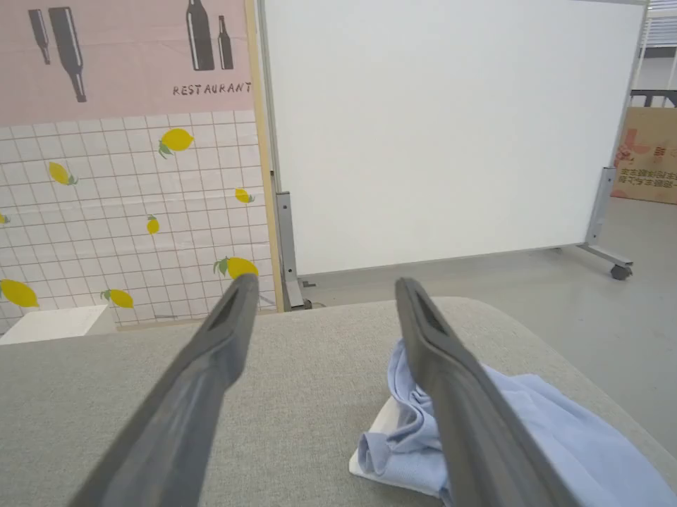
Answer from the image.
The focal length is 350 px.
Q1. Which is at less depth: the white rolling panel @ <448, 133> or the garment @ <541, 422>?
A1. The garment.

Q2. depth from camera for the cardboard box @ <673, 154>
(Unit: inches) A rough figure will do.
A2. 73 inches.

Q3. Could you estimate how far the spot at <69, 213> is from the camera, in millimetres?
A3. 779 millimetres.

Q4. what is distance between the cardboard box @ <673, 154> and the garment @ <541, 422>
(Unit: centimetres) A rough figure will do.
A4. 236 centimetres.

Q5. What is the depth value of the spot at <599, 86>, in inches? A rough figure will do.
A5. 42 inches.

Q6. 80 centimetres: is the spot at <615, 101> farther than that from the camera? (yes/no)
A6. Yes.

